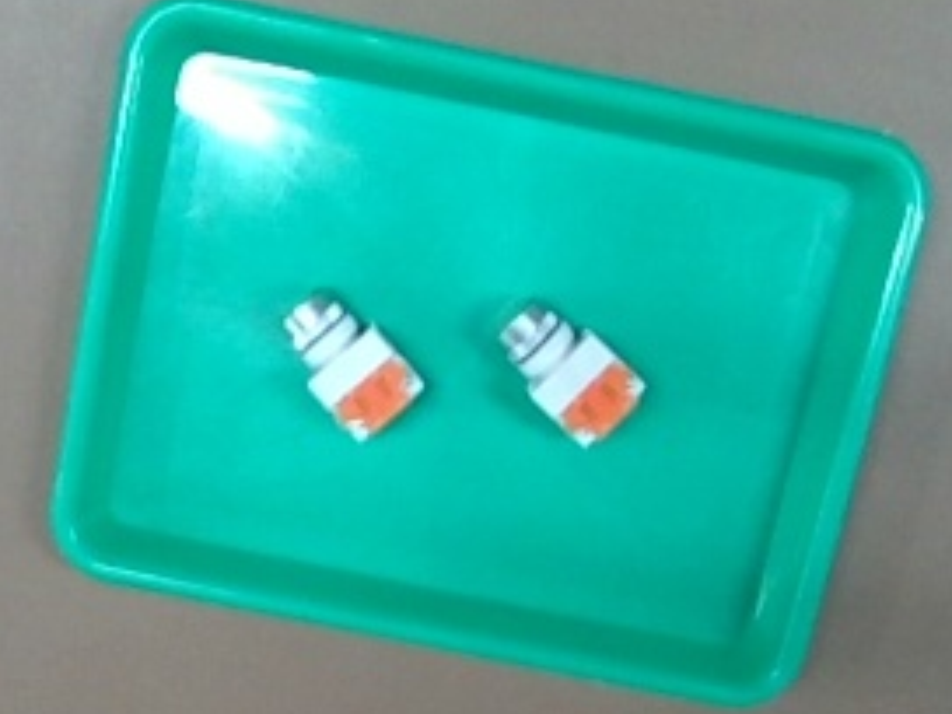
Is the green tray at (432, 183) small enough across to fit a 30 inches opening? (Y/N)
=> Y
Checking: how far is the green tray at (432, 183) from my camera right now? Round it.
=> Roughly 23 inches from the viewpoint.
